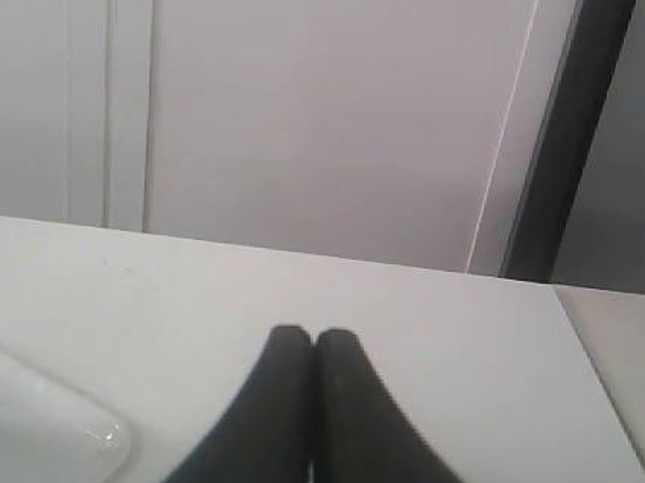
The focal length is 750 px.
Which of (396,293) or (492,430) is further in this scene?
(396,293)

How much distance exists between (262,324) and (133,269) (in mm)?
141

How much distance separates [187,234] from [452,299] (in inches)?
24.83

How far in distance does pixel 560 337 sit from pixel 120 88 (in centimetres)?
75.7

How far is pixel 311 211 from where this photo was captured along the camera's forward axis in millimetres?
1214

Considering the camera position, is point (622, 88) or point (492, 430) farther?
point (622, 88)

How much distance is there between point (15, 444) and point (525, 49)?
86.9 cm

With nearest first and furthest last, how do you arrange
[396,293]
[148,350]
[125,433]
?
[125,433], [148,350], [396,293]

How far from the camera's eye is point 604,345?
699 millimetres

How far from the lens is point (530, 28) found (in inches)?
42.07

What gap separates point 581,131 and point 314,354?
3.442 feet

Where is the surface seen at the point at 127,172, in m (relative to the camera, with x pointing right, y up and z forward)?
(-0.314, 0.111, 1.198)

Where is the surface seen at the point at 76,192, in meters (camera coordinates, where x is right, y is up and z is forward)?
(-0.400, 0.081, 1.216)

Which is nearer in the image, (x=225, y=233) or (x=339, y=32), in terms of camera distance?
(x=339, y=32)

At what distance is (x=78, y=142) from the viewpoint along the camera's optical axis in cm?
117.6

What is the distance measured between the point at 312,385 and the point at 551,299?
27.19 inches

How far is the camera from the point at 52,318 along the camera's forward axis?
2.036ft

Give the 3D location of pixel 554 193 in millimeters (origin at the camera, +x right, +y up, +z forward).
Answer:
(346, 72, 1123)

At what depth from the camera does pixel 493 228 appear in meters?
1.225

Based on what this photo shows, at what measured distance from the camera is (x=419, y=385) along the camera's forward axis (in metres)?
0.608

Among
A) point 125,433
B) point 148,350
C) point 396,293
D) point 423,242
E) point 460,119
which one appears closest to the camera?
point 125,433

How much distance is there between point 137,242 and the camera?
74.2 centimetres

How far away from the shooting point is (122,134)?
1.169 meters
